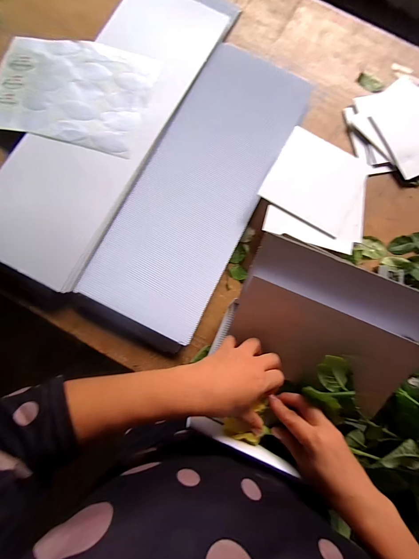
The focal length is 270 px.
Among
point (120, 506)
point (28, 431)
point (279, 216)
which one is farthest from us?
point (279, 216)

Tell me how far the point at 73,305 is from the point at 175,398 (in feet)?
1.005

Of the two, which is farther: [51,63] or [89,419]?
[51,63]

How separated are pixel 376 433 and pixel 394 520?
8.9 centimetres

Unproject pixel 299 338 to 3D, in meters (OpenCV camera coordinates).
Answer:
(0.119, 0.078, 0.350)

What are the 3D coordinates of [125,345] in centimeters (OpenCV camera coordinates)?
(-14.8, 11.5, 46.7)

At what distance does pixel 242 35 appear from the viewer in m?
0.598

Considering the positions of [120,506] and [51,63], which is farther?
[51,63]

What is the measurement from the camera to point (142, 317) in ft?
1.514

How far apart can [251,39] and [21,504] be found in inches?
32.82

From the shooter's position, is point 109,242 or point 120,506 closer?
point 120,506

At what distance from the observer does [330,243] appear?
1.512 ft

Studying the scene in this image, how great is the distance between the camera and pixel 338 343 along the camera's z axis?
35.1cm

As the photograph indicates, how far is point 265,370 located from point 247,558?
14.7 centimetres

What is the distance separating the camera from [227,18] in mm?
556

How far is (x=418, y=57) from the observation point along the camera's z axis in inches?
23.69

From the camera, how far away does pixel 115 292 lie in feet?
1.524

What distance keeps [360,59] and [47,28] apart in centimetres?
67.9

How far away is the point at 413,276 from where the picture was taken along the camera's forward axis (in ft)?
1.666

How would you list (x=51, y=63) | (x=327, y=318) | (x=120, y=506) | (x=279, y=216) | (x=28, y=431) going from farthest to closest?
1. (x=51, y=63)
2. (x=279, y=216)
3. (x=327, y=318)
4. (x=28, y=431)
5. (x=120, y=506)

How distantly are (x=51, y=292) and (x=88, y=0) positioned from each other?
0.658 meters

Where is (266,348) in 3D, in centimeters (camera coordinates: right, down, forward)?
(7.4, 9.0, 34.8)

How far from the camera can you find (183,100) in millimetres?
522
